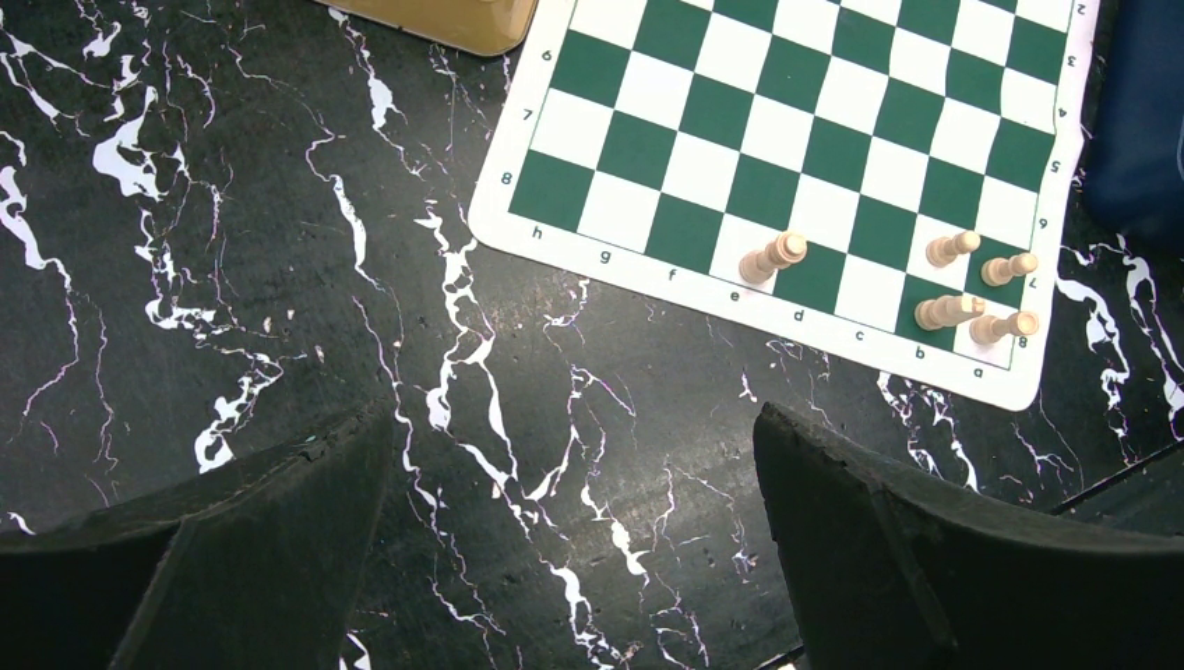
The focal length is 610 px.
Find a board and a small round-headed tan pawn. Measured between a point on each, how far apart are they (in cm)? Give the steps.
Board: pixel (725, 122), depth ≈ 33.5 cm
Small round-headed tan pawn: pixel (947, 247), depth ≈ 33.5 cm
Difference across the image ≈ 14.3 cm
Depth difference = 33.5 - 33.5 = 0.0 cm
Distance = √(difference across the image² + depth difference²) = √(14.3² + 0.0²) = 14.3 cm
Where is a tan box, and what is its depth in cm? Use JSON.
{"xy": [479, 27], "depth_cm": 29.9}
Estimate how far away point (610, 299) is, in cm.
31.6
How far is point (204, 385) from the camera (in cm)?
28.5
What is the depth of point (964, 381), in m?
0.337
